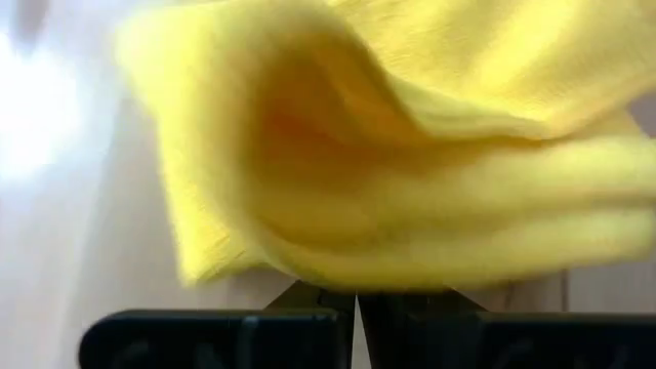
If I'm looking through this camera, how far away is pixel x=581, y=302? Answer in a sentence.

Pixel x=581, y=302 sits 10.9cm from the camera.

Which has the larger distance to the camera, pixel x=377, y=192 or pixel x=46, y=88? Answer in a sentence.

Looking at pixel x=377, y=192 and pixel x=46, y=88, the one further back is pixel x=46, y=88.

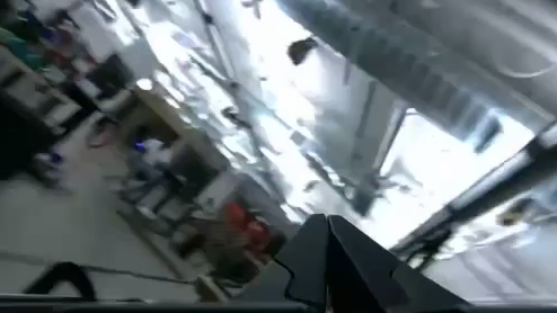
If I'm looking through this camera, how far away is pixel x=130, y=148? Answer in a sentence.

Pixel x=130, y=148 sits 467.6cm from the camera.

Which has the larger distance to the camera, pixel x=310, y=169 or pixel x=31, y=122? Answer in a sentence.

Looking at pixel x=310, y=169 and pixel x=31, y=122, the one further back is pixel x=310, y=169.

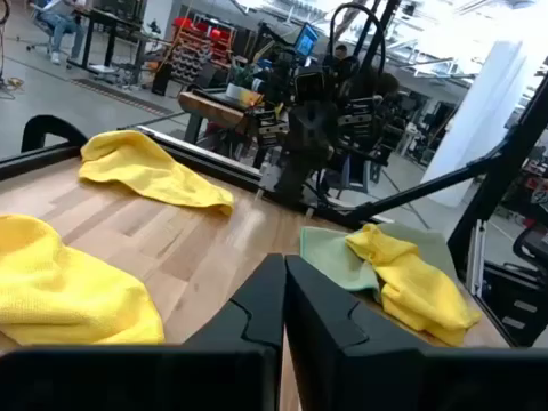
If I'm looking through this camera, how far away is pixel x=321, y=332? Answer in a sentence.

Pixel x=321, y=332 sits 6.8cm from the camera.

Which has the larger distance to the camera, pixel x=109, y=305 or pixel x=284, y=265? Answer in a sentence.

Looking at pixel x=109, y=305 and pixel x=284, y=265, the one further back is pixel x=109, y=305.

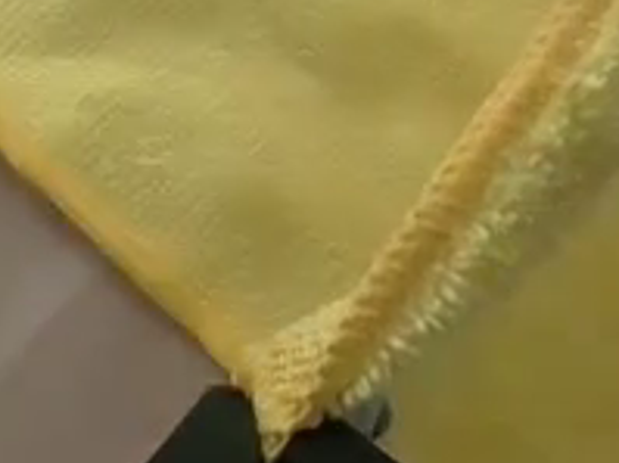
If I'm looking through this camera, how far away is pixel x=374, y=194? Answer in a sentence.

Pixel x=374, y=194 sits 16.3cm from the camera.

